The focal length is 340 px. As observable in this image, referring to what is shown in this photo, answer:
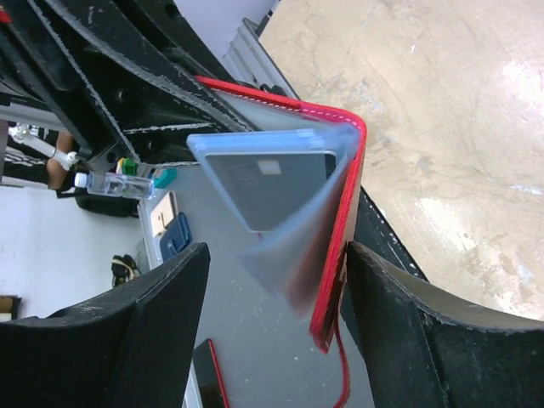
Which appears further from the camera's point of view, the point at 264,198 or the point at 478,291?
the point at 478,291

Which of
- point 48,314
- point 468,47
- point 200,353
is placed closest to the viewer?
point 468,47

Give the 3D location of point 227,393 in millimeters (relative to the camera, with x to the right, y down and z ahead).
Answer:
(-85, 306, 551)

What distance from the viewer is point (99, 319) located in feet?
0.207

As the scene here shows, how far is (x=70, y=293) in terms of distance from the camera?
2.243 m

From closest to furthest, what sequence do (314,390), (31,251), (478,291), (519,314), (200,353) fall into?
(519,314)
(478,291)
(314,390)
(200,353)
(31,251)

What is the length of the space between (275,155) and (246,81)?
514 millimetres

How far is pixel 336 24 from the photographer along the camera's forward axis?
45.3 centimetres

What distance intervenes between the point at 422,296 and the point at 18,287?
2667 millimetres

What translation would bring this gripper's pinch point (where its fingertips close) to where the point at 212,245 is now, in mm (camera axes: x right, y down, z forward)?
(-124, 50, 483)

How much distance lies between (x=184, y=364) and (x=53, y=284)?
261.1 centimetres

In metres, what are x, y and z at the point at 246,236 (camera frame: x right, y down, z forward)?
(-0.052, 0.045, 0.552)

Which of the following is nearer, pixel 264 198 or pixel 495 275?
pixel 264 198

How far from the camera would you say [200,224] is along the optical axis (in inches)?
26.43

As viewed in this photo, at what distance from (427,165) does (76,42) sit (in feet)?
1.028

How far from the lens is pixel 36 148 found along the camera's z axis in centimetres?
138.1

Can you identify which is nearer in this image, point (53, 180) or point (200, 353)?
point (200, 353)

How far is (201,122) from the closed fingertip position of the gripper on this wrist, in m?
0.069

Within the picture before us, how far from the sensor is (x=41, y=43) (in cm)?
13.1

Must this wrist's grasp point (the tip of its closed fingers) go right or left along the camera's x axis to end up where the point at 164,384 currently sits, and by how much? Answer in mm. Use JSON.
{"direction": "left", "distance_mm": 31}

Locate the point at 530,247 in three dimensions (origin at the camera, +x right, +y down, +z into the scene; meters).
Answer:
(0.206, 0.032, 0.270)

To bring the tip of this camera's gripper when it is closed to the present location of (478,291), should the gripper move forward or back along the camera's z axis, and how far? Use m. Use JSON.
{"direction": "forward", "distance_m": 0.146}

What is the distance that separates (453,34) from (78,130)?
1.148ft

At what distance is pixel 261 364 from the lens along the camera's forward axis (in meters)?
0.495

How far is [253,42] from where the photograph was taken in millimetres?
592

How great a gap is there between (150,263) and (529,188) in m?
0.783

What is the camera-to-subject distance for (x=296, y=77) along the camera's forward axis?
0.504 metres
